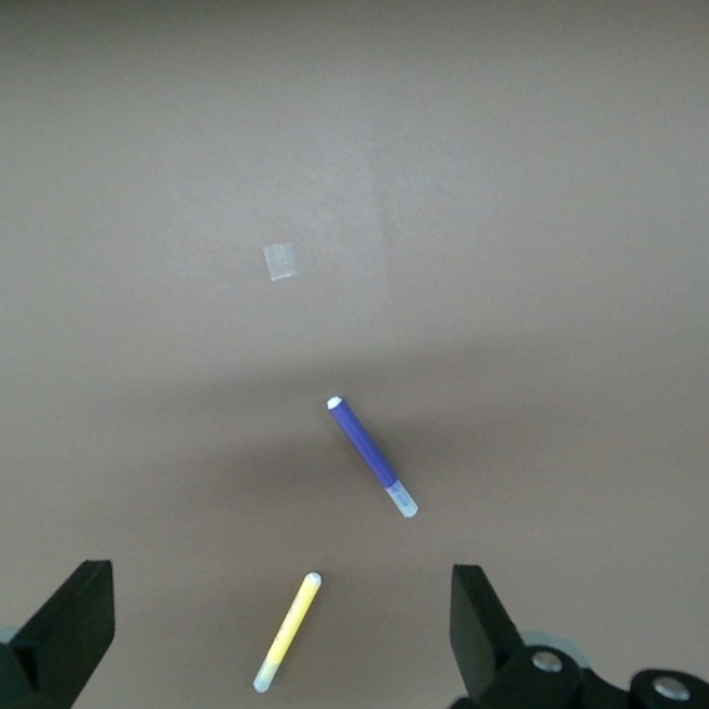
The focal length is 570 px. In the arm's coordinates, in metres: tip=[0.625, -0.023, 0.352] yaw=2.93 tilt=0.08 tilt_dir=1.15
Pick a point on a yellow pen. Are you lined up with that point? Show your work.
Yellow pen: at (287, 631)
Going straight down, the gripper lands at: (315, 364)
Gap right in the picture ≈ -0.033 m
Gap up in the picture ≈ -0.256 m
Picture right, in the arm's axes = (cos(yaw), sin(yaw)) = (cos(2.93), sin(2.93)) = (-0.978, 0.210)
Picture up, in the arm's axes = (-sin(yaw), cos(yaw)) = (-0.210, -0.978)
Move = gap right × picture right + gap up × picture up = -0.033 × (-0.978, 0.210) + (-0.256) × (-0.210, -0.978) = (0.086, 0.243) m
Goal = tip + move = (0.625, -0.023) + (0.086, 0.243) = (0.711, 0.220) m
Distance to move = √(0.086² + 0.243²) = 0.258 m
Lined up (within 0.02 m)? 0.258 ≥ 0.02, so no
